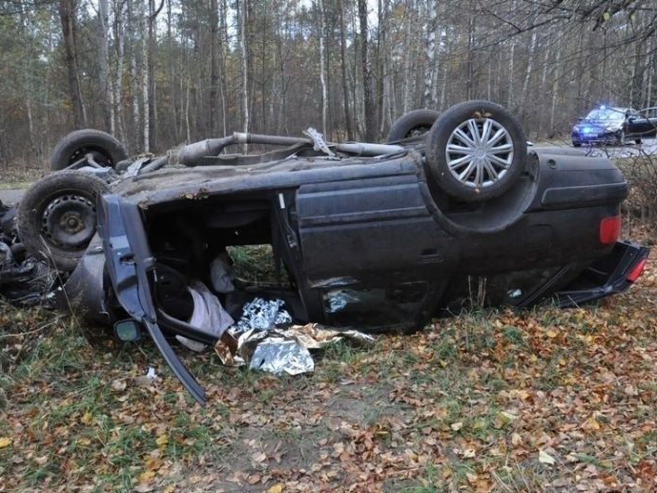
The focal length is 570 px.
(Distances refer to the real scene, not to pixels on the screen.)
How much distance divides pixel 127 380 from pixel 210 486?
4.10 ft

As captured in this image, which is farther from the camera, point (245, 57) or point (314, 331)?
point (245, 57)

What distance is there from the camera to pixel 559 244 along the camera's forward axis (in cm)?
408

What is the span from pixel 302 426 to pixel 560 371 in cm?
172

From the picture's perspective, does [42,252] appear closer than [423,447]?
No

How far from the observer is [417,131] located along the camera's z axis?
5.75 metres

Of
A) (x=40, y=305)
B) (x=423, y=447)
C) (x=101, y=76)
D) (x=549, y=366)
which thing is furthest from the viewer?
(x=101, y=76)

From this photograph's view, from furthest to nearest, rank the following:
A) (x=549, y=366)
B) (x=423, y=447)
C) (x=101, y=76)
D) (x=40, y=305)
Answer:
(x=101, y=76) → (x=40, y=305) → (x=549, y=366) → (x=423, y=447)

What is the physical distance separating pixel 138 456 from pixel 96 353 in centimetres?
125

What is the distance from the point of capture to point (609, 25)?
6.92 meters

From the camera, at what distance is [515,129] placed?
3.85 metres

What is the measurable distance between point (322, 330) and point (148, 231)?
1392 millimetres

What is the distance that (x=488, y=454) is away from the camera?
2884 mm

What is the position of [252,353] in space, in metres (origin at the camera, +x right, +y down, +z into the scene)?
(-0.51, 0.72, 3.87)

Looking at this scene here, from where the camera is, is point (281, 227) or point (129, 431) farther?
point (281, 227)

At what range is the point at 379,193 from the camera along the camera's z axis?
382 cm

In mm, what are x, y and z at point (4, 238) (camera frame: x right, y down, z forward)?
(-2965, -70, 5286)

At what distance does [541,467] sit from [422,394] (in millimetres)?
864

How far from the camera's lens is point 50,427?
127 inches

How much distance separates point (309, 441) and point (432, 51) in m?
13.1

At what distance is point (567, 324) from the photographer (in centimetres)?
414

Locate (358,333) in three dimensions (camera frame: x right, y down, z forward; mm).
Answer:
(213, 622, 4086)

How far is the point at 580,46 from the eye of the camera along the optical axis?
735 cm
